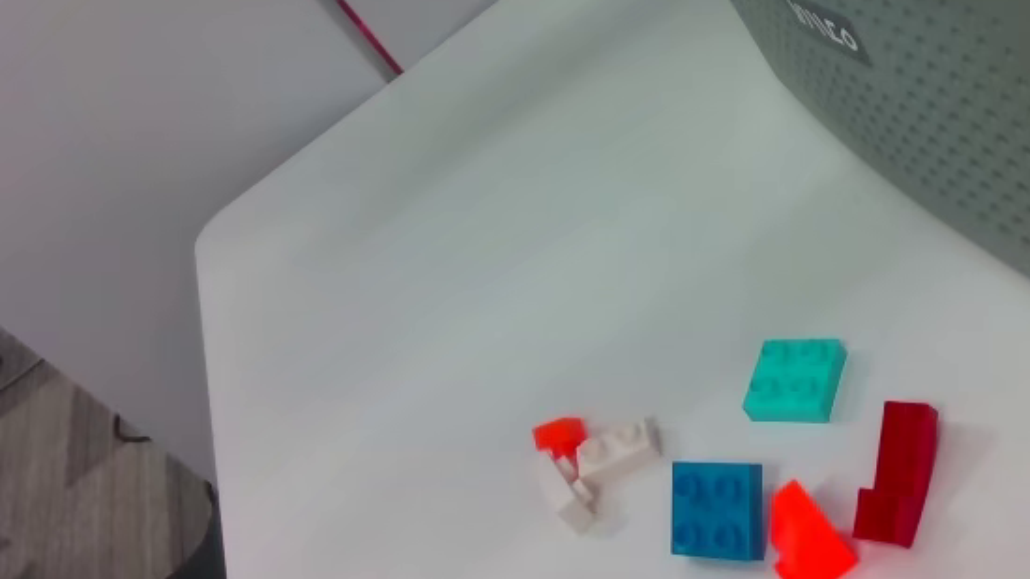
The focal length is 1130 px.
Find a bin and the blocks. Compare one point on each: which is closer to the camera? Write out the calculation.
Bin: pixel (1012, 90), depth ≈ 29.7 cm
Blocks: pixel (716, 508), depth ≈ 38.1 cm
Comparison: 29.7 < 38.1
Answer: bin
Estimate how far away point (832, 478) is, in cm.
38.5
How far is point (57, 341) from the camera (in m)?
0.881
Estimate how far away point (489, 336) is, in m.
0.545
